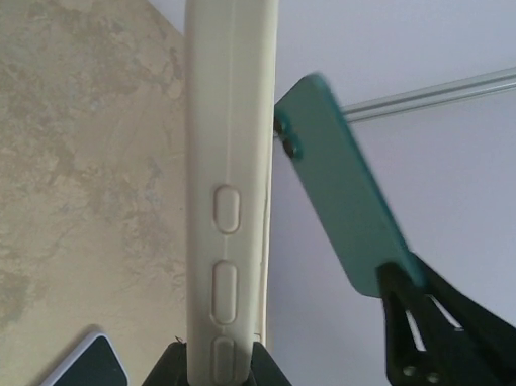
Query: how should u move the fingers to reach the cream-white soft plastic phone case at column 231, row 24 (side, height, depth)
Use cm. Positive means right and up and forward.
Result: (0.1, 7.3, -1.5)
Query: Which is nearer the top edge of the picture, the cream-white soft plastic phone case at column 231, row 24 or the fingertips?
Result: the cream-white soft plastic phone case at column 231, row 24
